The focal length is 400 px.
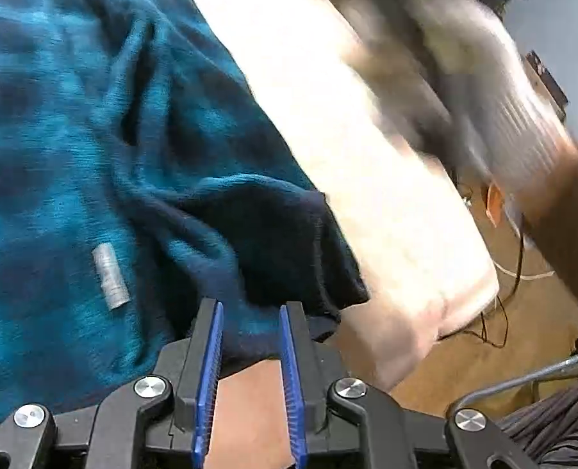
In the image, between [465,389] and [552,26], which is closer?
[465,389]

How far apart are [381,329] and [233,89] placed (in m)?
0.23

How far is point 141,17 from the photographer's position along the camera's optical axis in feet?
0.82

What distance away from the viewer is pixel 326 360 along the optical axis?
0.317ft

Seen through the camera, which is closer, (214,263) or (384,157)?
(214,263)

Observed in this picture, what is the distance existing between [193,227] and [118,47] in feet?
0.53

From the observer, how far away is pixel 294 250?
228 millimetres

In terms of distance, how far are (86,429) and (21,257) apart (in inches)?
5.02

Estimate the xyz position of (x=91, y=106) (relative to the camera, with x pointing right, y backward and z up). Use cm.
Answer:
(-12.0, -21.2, 7.8)

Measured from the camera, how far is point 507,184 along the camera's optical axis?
0.822 ft

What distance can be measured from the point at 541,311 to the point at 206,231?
207.2 centimetres

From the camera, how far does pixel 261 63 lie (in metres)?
0.41

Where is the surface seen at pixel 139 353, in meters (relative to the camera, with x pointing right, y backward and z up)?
(-0.070, -0.173, -0.058)

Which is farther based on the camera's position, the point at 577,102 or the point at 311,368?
the point at 577,102

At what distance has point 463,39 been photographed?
19.7 cm

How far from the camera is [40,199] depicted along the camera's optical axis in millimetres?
172

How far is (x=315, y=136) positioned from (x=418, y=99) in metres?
0.18

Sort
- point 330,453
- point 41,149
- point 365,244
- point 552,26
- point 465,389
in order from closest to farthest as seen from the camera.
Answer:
1. point 330,453
2. point 41,149
3. point 365,244
4. point 465,389
5. point 552,26

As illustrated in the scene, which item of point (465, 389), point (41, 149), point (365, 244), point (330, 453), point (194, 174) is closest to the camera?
point (330, 453)

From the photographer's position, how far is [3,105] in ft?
0.56

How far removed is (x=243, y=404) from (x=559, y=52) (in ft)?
11.77

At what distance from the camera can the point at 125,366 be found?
0.17m

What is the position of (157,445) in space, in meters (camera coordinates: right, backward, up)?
(-0.024, -0.065, -0.041)
